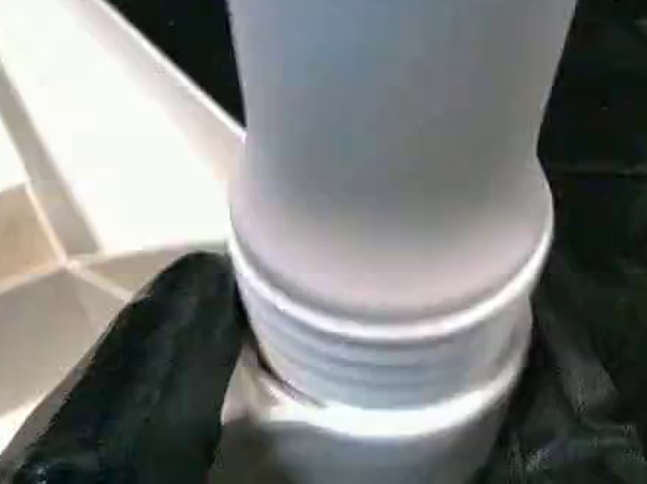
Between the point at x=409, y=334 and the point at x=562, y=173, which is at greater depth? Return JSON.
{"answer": "point at x=562, y=173"}

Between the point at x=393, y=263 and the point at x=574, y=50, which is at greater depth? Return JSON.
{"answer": "point at x=574, y=50"}

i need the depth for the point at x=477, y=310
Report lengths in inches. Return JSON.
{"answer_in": 2.7}

